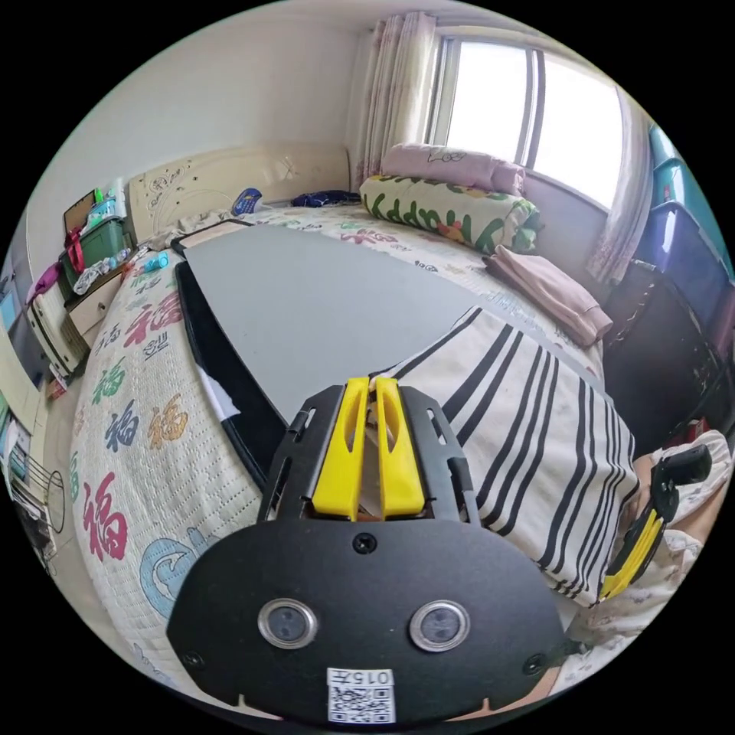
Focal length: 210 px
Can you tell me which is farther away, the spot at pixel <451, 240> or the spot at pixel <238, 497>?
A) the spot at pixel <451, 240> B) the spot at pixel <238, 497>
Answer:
A) the spot at pixel <451, 240>
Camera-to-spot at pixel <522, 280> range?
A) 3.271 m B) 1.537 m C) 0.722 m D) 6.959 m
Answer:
C) 0.722 m
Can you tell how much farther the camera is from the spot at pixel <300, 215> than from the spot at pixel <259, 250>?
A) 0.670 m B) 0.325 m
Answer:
A) 0.670 m
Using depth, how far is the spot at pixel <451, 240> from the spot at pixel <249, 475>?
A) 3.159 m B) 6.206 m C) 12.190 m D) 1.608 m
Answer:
D) 1.608 m
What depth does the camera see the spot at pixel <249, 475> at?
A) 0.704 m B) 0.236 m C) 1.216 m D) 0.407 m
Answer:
B) 0.236 m
